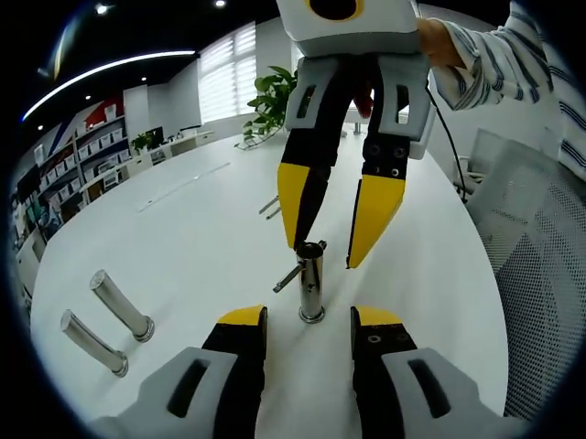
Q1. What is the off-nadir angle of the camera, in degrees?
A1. 58

